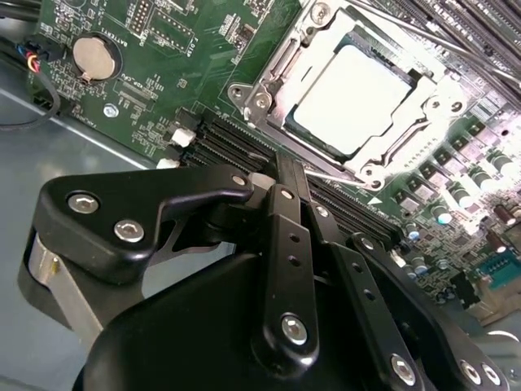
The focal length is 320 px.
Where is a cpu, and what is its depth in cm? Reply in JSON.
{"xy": [352, 99], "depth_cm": 15.3}
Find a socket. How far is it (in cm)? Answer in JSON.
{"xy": [269, 90], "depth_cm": 15.6}
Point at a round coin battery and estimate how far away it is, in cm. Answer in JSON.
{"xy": [92, 58], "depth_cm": 15.3}
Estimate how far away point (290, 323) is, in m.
0.06
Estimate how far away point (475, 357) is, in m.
0.08
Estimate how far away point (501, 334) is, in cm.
19.6
